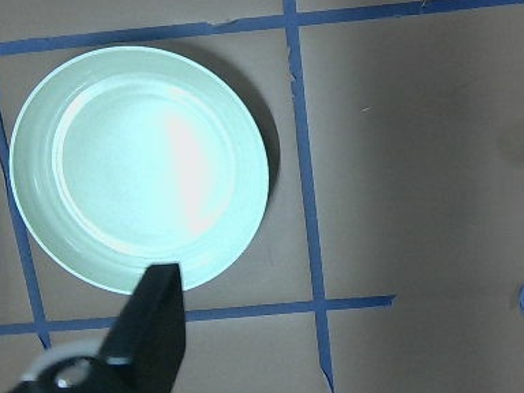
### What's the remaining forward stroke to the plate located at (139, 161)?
about 33.1 cm

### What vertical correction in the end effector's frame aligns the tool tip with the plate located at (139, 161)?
6.0 cm down

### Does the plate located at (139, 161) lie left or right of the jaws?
left

